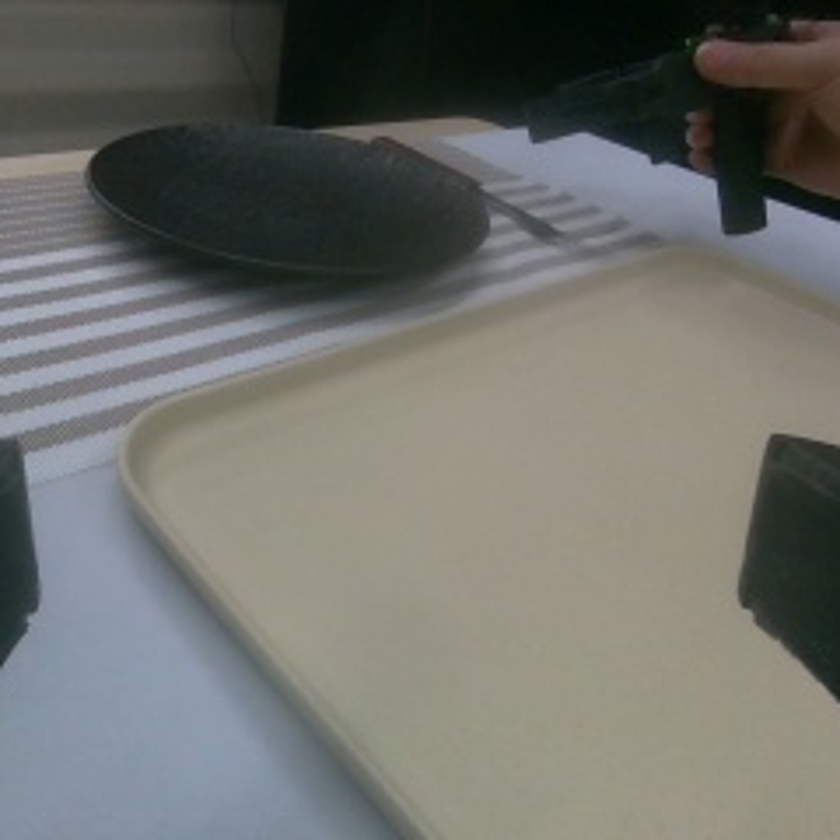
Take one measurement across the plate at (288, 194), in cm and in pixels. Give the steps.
Physical size: about 20.3 cm
Opposite edges: (88, 175), (487, 225)
Size in the image = sqrt((487 - 88)^2 + (225 - 175)^2) = 402 px
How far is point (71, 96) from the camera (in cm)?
154.4
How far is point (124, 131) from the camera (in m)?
1.660
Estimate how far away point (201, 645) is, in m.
0.189
